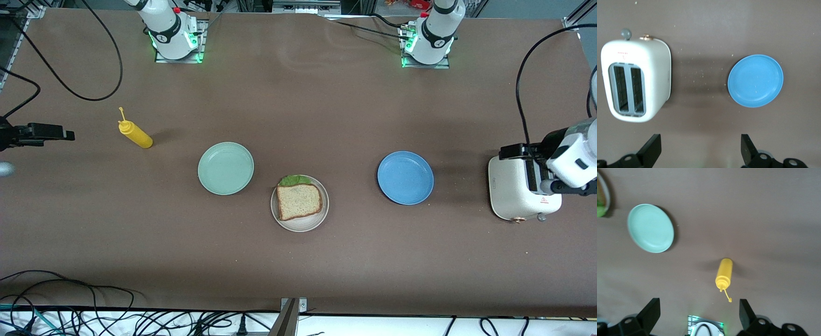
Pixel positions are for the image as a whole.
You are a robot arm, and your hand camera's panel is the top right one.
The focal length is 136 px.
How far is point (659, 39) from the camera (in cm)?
45.8
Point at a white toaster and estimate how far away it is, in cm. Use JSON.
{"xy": [633, 82], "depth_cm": 35.0}
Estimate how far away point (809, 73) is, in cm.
49.4
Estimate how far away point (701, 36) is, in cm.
45.4
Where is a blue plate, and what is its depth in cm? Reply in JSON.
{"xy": [756, 80], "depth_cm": 49.9}
